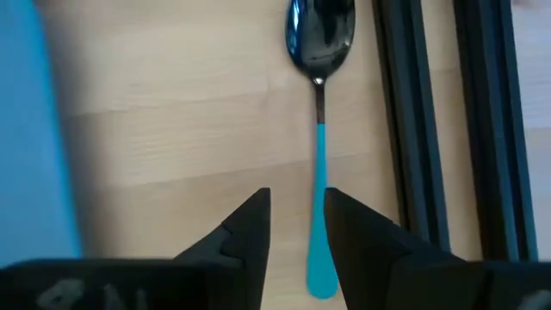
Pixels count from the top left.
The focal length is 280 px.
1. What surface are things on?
A light wooden surface
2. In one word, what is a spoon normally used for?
Eating
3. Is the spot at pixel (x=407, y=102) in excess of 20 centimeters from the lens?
nope
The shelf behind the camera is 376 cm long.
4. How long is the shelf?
The shelf is 376 cm long.
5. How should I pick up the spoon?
Grip it by the handle
